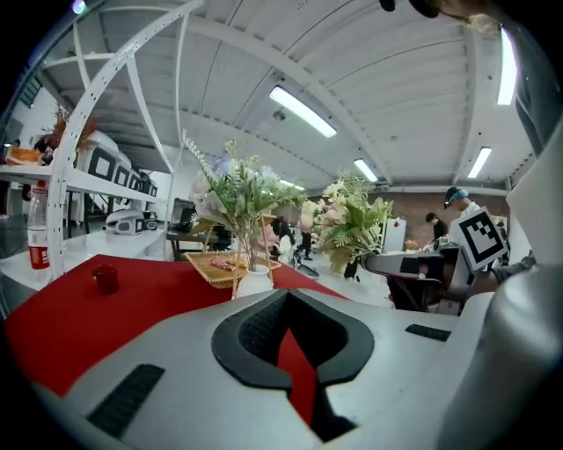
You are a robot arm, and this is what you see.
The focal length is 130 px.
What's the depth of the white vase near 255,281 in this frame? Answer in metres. 0.187 metres.
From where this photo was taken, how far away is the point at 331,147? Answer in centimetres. 281.1 centimetres.
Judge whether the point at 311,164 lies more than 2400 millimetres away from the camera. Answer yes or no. Yes.
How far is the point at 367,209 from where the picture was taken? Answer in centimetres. 17.9 centimetres.
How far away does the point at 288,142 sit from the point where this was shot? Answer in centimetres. 291.1 centimetres.
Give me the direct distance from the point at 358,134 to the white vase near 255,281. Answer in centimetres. 284.6 centimetres.
